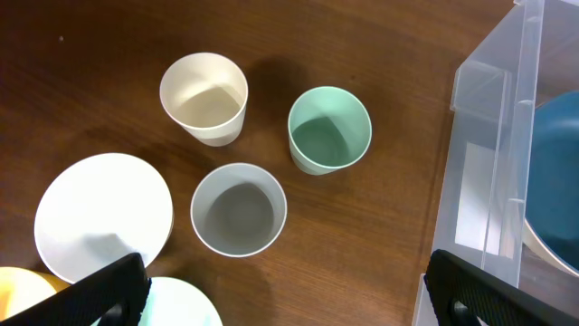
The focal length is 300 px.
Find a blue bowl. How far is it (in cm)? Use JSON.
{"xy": [556, 172], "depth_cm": 36.0}
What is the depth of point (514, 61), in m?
0.25
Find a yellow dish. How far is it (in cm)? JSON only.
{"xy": [16, 290], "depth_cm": 27.3}
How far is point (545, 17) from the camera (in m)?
0.31
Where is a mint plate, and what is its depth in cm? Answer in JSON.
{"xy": [185, 306], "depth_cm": 29.3}
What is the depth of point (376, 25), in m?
0.40
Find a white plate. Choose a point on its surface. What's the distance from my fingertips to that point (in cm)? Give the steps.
Where the fingertips would meet: at (287, 268), depth ≈ 9.5 cm
White plate: at (103, 215), depth ≈ 30.8 cm
Forward = object depth - fingertip depth = 30.8 - 9.5 = 21.3 cm
Right of the fingertips ≈ -19.7 cm
Down from the fingertips ≈ 2.1 cm
Distance = sqrt(forward^2 + right^2 + down^2) = sqrt(21.3^2 + (-19.7)^2 + 2.1^2) = 29.1 cm
